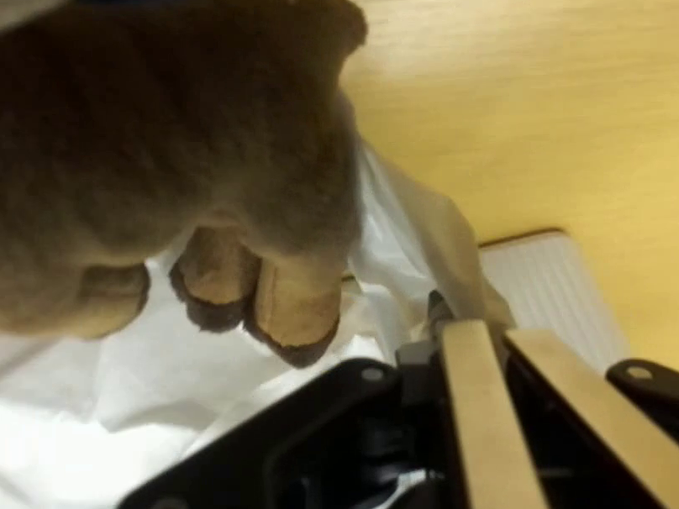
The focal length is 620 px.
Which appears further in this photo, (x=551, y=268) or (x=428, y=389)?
(x=551, y=268)

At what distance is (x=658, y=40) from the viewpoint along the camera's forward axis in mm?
233

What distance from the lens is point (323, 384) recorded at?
0.116 meters

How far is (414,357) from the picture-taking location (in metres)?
0.140

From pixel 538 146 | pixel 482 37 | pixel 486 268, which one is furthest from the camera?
pixel 486 268

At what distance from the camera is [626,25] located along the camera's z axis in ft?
0.737

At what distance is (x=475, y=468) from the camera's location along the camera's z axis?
86mm

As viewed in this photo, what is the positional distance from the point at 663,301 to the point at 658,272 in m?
0.049

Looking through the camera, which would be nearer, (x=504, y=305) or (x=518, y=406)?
(x=518, y=406)

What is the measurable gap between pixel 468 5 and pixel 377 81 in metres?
0.042

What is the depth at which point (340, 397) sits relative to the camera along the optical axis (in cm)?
11.1

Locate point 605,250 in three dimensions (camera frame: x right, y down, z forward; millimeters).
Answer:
(156, -2, 360)

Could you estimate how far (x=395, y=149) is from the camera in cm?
26.2

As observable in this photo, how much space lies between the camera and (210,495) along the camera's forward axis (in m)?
0.087

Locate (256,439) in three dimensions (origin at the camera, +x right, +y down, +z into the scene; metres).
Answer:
(-0.013, 0.030, 0.099)

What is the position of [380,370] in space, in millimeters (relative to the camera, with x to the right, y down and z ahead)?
(8, 23, 121)

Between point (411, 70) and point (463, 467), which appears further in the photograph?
point (411, 70)

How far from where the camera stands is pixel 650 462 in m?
0.088

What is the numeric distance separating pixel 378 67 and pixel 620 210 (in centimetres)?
17.5

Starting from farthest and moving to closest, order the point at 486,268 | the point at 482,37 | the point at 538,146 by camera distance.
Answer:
the point at 486,268
the point at 538,146
the point at 482,37

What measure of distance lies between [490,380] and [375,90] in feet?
0.495

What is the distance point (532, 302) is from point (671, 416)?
19.3 cm

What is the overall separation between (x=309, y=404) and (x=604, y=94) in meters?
0.206
